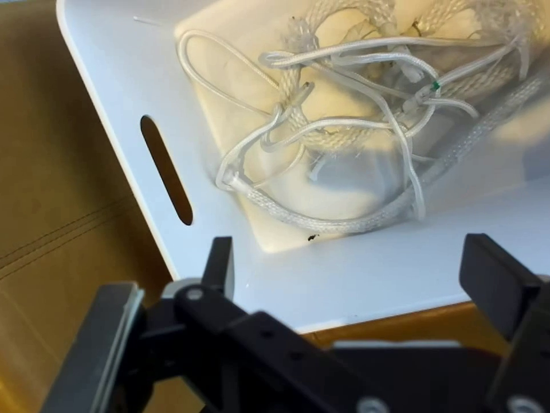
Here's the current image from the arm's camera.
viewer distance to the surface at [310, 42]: 39 centimeters
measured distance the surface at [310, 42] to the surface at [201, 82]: 12 centimeters
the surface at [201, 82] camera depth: 43 centimeters
